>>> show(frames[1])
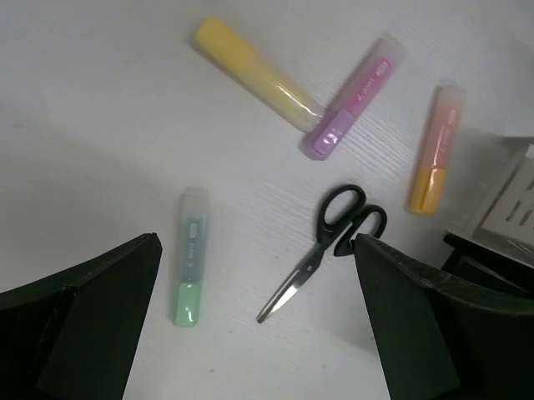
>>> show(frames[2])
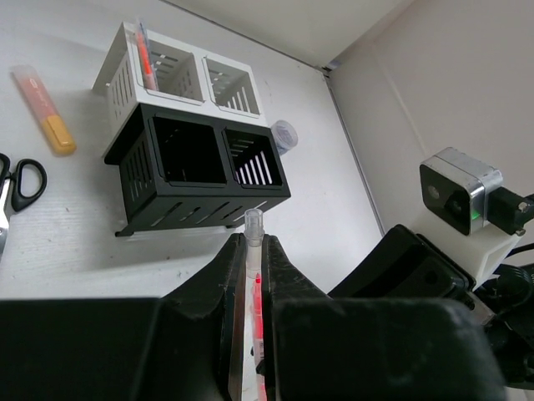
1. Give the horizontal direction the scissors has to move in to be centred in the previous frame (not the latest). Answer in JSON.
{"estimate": "left"}
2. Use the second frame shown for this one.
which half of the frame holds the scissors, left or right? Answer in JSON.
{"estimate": "left"}
